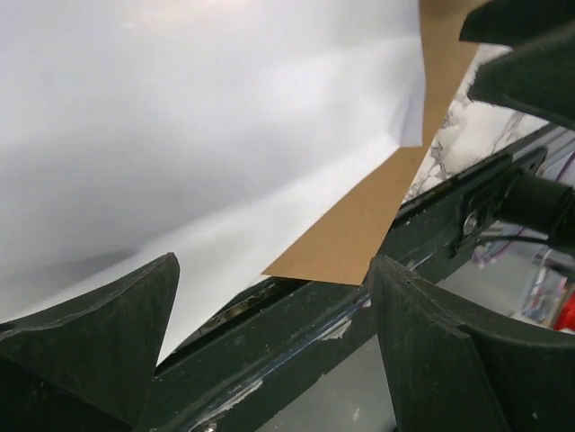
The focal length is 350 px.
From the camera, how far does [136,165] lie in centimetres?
14.7

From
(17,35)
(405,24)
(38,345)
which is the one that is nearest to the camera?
(38,345)

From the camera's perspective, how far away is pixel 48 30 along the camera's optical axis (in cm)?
11.4

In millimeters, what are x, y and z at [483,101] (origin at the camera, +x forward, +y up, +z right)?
(143, 49, 80)

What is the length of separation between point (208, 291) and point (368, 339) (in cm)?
22.3

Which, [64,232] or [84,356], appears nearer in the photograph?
[84,356]

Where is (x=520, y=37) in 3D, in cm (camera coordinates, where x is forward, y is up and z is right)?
(19.5, 10.2, 12.9)

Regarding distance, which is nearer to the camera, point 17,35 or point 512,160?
point 17,35

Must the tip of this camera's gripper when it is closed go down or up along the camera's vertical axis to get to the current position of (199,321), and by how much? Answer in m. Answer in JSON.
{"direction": "down", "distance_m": 0.041}

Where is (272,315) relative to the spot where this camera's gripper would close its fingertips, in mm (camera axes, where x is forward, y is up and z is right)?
(106, -50, -6)

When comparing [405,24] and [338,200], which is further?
[338,200]

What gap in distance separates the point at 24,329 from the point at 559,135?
0.625 metres

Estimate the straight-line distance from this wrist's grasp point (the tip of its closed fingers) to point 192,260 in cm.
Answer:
5.9

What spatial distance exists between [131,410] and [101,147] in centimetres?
9.5

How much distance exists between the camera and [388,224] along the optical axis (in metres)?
0.292

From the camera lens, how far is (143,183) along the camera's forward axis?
152 millimetres

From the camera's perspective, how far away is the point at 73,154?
0.131 meters

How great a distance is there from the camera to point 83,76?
0.124 meters

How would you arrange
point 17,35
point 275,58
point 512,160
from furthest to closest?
point 512,160 → point 275,58 → point 17,35

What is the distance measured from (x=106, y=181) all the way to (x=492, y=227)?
45.7 cm

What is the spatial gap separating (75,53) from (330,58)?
0.389ft

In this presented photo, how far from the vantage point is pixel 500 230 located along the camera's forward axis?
1.561 feet

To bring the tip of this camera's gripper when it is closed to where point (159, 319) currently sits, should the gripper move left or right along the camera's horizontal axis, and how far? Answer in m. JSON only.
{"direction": "left", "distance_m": 0.041}

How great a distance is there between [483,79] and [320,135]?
90mm

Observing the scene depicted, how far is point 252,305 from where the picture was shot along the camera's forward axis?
0.793ft

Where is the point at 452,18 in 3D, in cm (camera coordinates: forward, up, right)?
(23.9, 13.8, 11.1)
